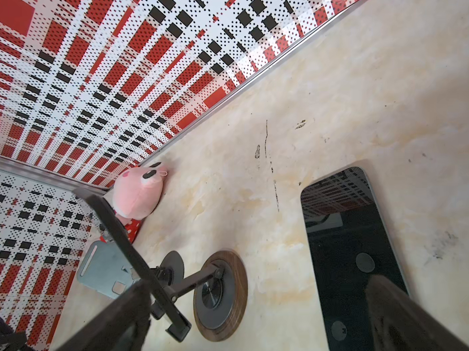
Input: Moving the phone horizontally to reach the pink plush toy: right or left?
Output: Left.
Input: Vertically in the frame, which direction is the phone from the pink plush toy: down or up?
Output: Down.
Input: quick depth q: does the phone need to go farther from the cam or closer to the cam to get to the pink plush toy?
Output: Farther.
